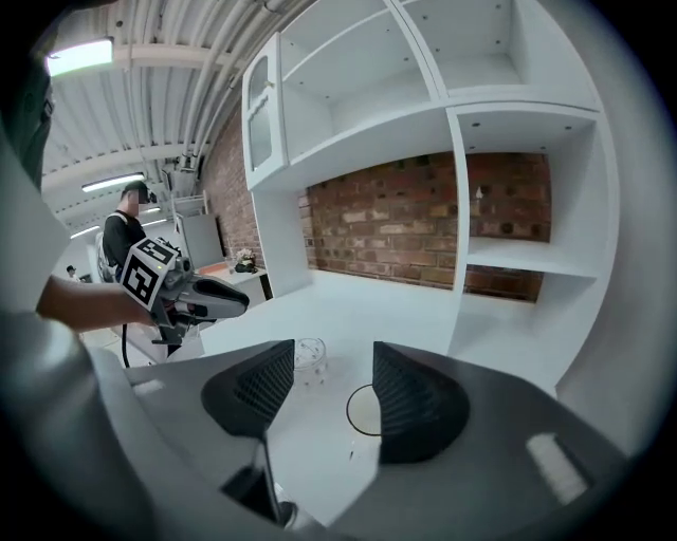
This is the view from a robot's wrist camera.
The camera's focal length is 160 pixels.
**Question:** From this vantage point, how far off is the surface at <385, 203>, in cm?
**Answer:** 60

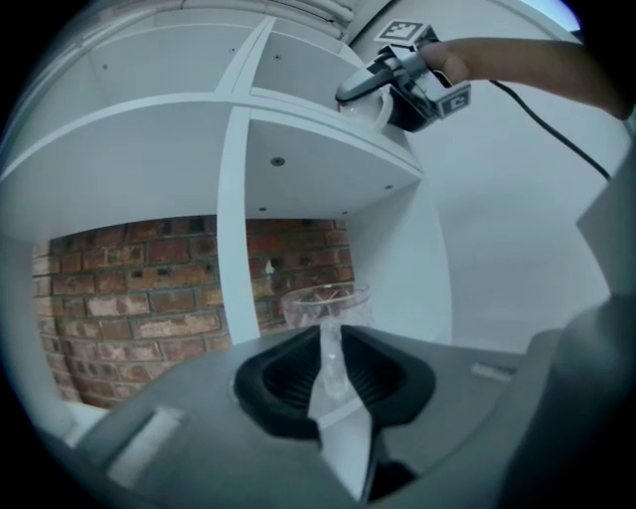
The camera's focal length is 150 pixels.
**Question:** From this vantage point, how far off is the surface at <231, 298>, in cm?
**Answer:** 7

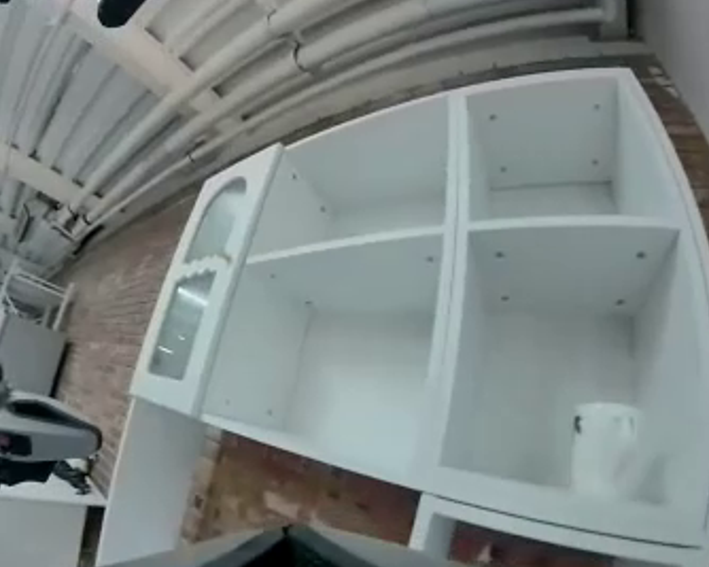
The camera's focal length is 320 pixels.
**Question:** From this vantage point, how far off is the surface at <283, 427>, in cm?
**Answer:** 69

